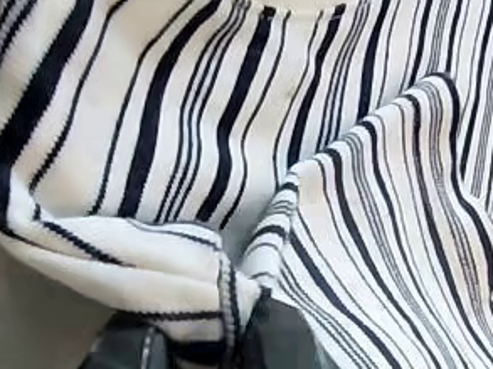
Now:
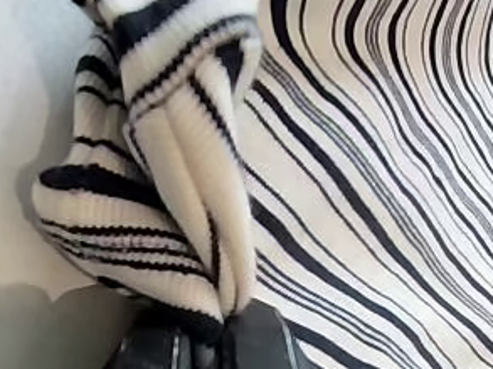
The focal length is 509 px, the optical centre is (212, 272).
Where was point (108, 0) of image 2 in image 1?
moved
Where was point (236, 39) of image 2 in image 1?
moved
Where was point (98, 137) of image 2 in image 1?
moved
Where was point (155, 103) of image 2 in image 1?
moved
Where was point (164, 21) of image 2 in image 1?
moved
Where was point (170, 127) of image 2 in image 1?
moved
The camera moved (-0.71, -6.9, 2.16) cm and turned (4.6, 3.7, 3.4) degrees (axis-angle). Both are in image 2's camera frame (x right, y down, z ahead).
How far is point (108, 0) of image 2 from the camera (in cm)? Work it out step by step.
Same point in image 1: it moved, so can't triangulate
Depth by eye ≈ 6.8 cm
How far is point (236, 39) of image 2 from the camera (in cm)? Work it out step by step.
Same point in image 1: it moved, so can't triangulate
Depth by eye ≈ 6.7 cm
